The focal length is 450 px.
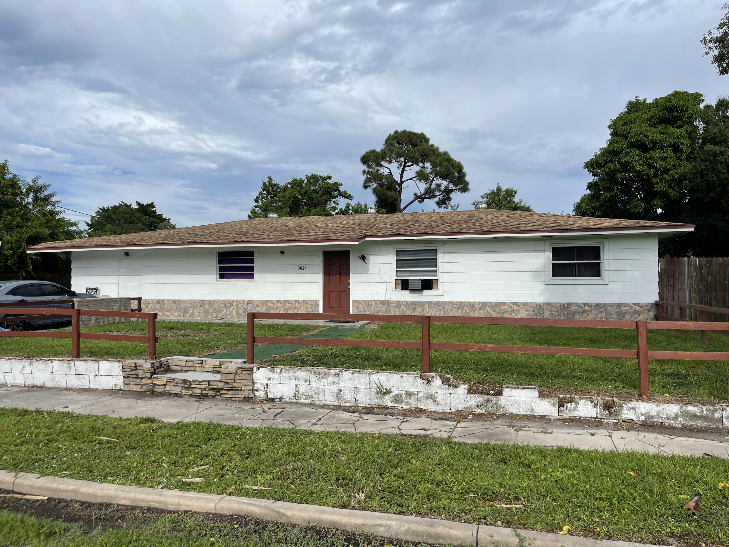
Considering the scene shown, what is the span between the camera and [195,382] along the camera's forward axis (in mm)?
6289

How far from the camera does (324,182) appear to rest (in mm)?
41938

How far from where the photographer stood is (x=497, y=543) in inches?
109

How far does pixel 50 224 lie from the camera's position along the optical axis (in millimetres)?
21781

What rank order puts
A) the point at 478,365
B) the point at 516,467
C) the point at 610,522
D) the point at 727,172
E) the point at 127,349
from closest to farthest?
1. the point at 610,522
2. the point at 516,467
3. the point at 478,365
4. the point at 127,349
5. the point at 727,172

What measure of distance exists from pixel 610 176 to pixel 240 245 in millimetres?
19165

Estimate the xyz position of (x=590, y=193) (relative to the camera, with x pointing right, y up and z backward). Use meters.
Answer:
(12.73, 4.49, -25.42)

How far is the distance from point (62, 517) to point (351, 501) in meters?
2.07

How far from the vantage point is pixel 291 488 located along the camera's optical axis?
3.42 meters

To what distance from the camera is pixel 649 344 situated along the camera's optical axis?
9.06 meters

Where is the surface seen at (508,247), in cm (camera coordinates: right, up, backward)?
(440, 81, -1379)

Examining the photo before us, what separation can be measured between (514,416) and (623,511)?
2.25 meters

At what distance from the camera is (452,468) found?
372 cm

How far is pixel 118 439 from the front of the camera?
457 cm

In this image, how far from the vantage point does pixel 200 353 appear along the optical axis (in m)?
8.52

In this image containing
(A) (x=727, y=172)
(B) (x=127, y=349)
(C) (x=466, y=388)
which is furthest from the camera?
(A) (x=727, y=172)

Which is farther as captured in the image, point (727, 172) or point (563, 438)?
point (727, 172)

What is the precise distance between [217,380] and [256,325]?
6.73 m

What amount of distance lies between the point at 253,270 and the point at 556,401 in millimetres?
12209

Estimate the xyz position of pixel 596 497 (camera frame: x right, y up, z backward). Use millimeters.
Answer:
(1651, -1591, -3207)

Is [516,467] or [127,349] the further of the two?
[127,349]

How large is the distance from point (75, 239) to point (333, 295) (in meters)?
13.8

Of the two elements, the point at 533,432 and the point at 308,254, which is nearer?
the point at 533,432
